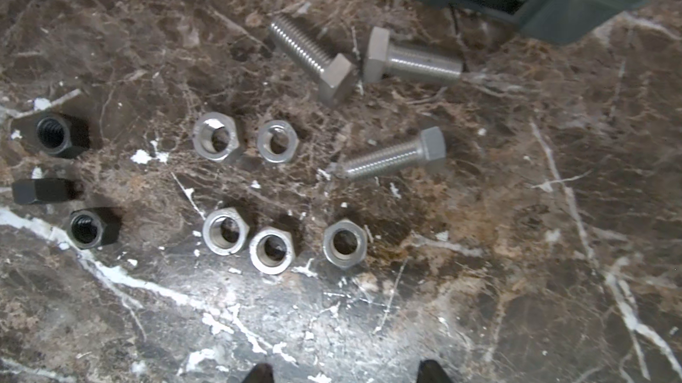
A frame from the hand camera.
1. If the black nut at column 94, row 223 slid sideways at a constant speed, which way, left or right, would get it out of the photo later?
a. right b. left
a.
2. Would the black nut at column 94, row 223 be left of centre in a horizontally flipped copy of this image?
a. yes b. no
b.
